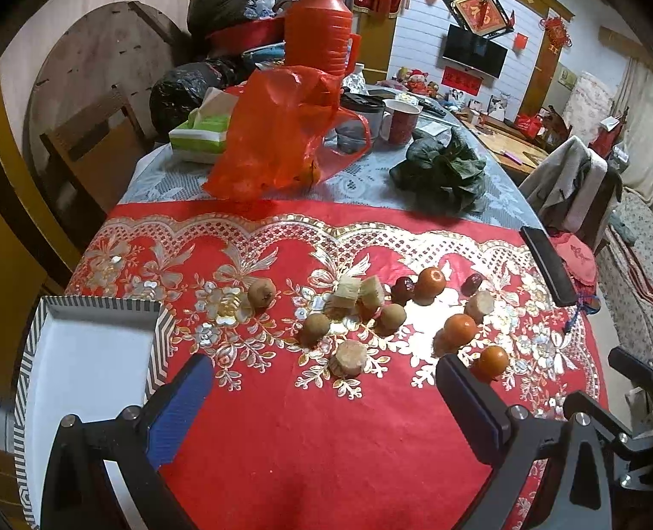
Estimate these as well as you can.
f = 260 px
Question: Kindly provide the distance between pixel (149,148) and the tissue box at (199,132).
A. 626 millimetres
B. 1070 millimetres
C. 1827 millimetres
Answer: A. 626 millimetres

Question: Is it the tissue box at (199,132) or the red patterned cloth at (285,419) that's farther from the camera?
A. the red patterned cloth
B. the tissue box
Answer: B. the tissue box

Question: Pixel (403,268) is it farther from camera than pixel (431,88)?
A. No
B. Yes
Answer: A. No

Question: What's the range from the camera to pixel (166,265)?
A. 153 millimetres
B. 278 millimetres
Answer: B. 278 millimetres

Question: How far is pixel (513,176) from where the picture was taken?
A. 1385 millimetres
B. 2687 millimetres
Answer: A. 1385 millimetres

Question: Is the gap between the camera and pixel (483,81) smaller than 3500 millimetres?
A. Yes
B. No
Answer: A. Yes

